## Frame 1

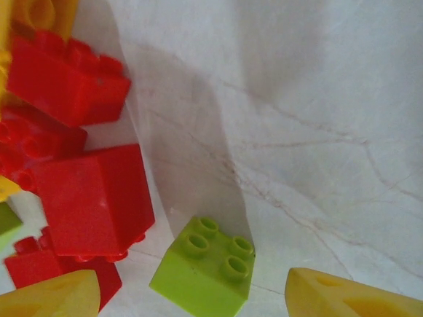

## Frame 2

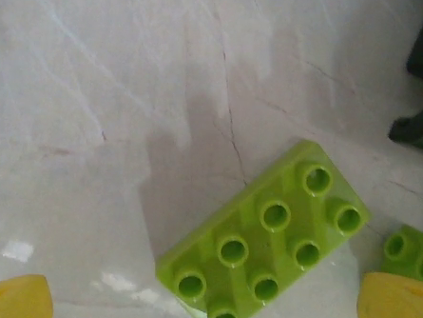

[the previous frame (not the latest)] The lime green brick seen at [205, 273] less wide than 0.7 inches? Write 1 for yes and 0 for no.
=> 0
